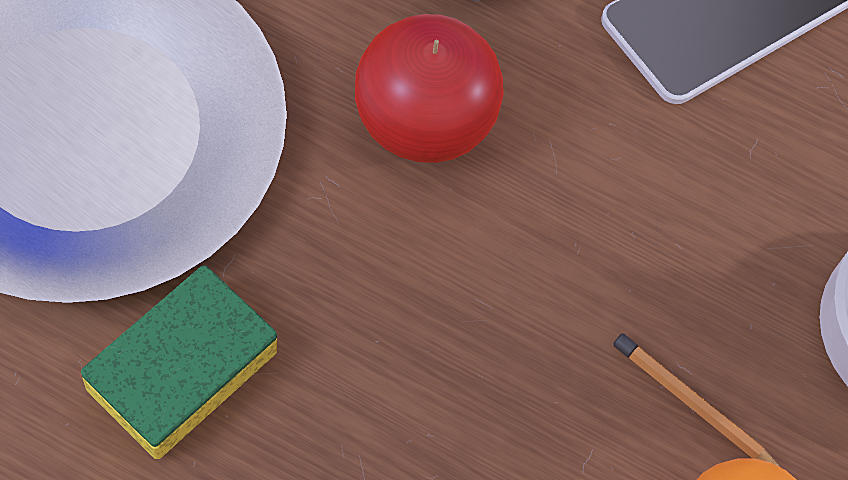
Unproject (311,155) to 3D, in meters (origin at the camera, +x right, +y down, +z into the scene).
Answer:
(-0.064, -0.048, 0.929)

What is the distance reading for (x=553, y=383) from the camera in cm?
88.0

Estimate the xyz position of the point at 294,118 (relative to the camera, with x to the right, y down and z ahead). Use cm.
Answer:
(-7.5, -7.0, 93.8)

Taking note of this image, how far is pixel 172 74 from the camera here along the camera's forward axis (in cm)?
94.0

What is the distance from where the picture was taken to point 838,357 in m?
0.89

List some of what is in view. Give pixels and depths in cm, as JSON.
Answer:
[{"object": "sponge", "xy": [180, 361], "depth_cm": 83.9}]

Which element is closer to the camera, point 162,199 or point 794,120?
point 162,199

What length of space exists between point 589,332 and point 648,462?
7.9cm

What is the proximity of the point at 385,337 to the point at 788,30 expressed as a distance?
31.6 centimetres

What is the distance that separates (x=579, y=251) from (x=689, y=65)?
0.458ft

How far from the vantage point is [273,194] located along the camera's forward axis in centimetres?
91.6

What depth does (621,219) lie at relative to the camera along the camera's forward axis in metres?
0.93

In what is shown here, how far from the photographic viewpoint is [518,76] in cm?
96.3

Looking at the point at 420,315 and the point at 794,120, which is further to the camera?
the point at 794,120

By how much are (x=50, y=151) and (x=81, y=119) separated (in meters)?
0.03

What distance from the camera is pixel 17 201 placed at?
35.30 inches

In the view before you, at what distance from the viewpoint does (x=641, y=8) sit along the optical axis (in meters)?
0.98
